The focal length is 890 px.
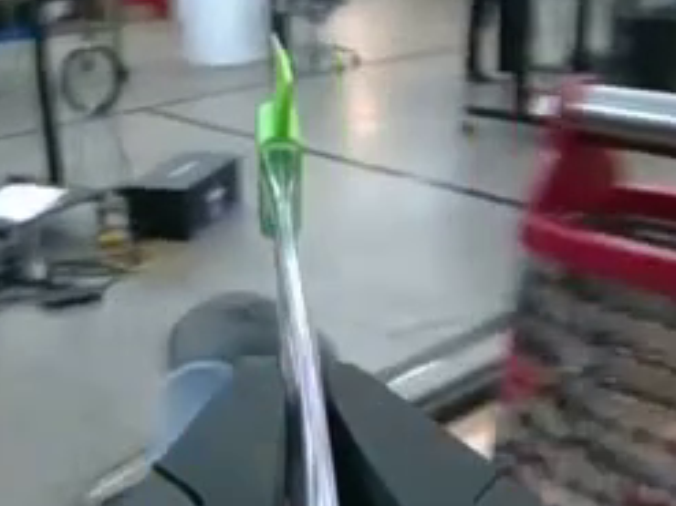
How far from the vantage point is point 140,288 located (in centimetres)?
287.5

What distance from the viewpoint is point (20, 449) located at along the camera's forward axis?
205.6 centimetres

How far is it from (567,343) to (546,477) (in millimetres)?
66

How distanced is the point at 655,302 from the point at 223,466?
0.305 meters

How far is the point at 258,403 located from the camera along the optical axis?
0.091 m

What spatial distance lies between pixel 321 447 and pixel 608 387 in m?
0.304

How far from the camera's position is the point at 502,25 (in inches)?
168.74

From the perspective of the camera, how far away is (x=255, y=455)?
3.08 inches

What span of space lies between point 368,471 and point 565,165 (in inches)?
12.61

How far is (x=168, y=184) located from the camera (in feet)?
10.196

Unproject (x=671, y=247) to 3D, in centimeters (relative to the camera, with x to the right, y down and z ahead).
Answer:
(12.6, -0.2, 35.9)

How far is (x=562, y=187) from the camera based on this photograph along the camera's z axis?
38.4 cm

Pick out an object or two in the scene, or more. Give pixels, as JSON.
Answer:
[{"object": "slim green-tipped spatula", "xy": [280, 181]}]

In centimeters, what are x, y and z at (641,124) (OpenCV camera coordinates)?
(11.5, -5.0, 35.8)

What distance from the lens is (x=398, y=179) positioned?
11.517 ft
